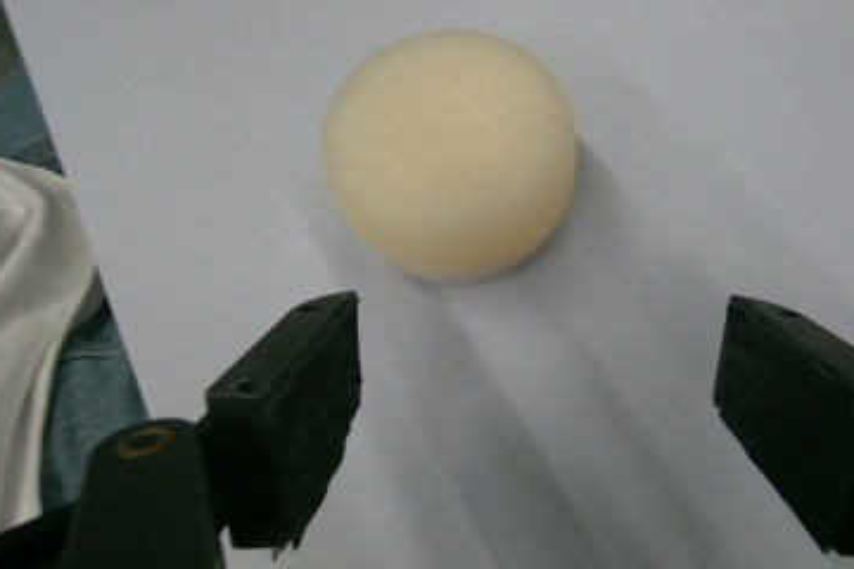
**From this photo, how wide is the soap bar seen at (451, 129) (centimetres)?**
6.2 cm or so.

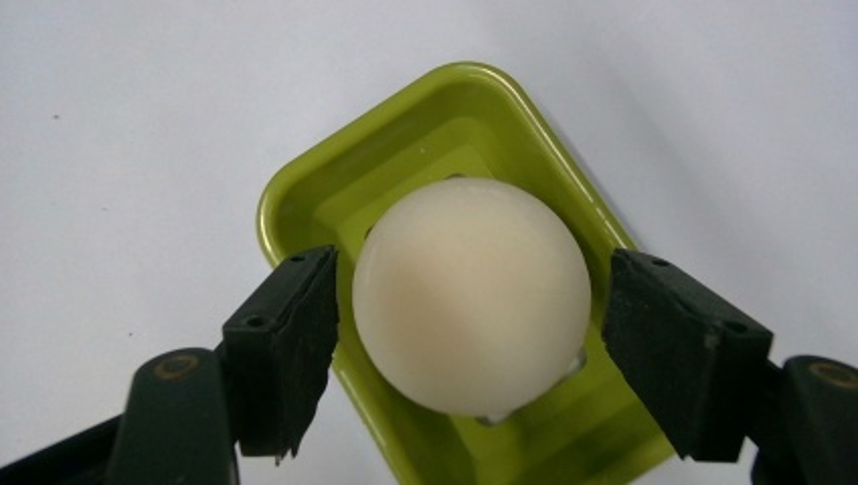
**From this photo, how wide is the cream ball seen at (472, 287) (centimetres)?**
6.3 cm or so.

